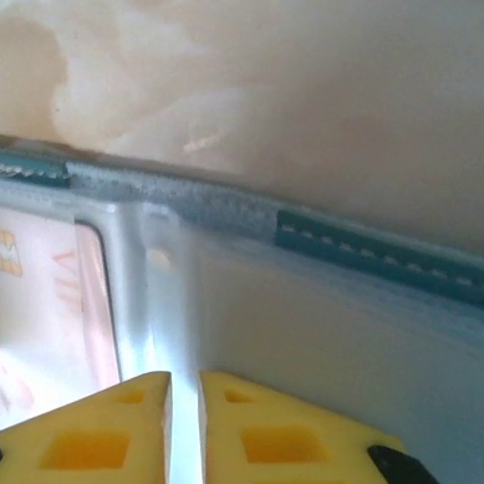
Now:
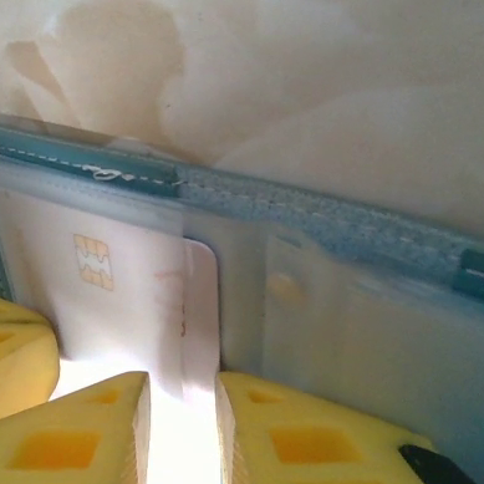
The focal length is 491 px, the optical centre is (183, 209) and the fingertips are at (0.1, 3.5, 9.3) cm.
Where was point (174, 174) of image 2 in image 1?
[64, 169]
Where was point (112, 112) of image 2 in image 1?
[12, 117]
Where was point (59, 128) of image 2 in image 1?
out of view
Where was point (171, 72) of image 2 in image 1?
[57, 81]
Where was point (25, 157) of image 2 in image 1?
out of view
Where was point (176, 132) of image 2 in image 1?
[65, 131]
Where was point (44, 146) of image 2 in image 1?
out of view
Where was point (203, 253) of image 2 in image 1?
[92, 235]
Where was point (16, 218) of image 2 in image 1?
out of view
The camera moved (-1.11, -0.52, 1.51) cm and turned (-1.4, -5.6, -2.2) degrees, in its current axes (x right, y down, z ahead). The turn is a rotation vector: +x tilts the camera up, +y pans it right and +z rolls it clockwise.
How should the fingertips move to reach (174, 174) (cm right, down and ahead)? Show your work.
In image 1: (64, 169)
Lens distortion: small
With the camera's turn undone = (64, 169) rotated by (1.4, 5.6, 2.2) degrees = (115, 154)
Parallax in x = 115 - 174 = -59 px
Pixels from centre = 115 - 183 = -68 px
Depth = (focal length * move right - pixels from centre * move ahead) / parallax = (491 * (-1.11) - (-68) * 1.51) / (-59) = (-545.01 - (-102.68)) / (-59) = -442.33 / (-59) = 7.5 cm
Right of the camera = (x - centre x) * depth / focal length = (174 - 183) * 7.5 / 491 = -0.1 cm
Down from the camera = (y - centre y) * depth / focal length = (174 - 209) * 7.5 / 491 = -0.5 cm
Offset = (right, down, depth) - fingertips = (-0.1, -0.5, 7.5) - (0.1, 3.5, 9.3) = (-0.2, -4.0, -1.8) cm
Between the fingers? no
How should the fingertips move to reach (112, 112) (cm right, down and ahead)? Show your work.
In image 1: (12, 117)
Lens distortion: small
With the camera's turn undone = (12, 117) rotated by (1.4, 5.6, 2.2) degrees = (67, 102)
Parallax in x = 67 - 112 = -45 px
Pixels from centre = 67 - 183 = -116 px
Depth = (focal length * move right - pixels from centre * move ahead) / parallax = (491 * (-1.11) - (-116) * 1.51) / (-45) = (-545.01 - (-175.16)) / (-45) = -369.85 / (-45) = 8.2 cm
Right of the camera = (x - centre x) * depth / focal length = (112 - 183) * 8.2 / 491 = -1.2 cm
Down from the camera = (y - centre y) * depth / focal length = (112 - 209) * 8.2 / 491 = -1.6 cm
Offset = (right, down, depth) - fingertips = (-1.2, -1.6, 8.2) - (0.1, 3.5, 9.3) = (-1.3, -5.1, -1.1) cm
Between the fingers? no
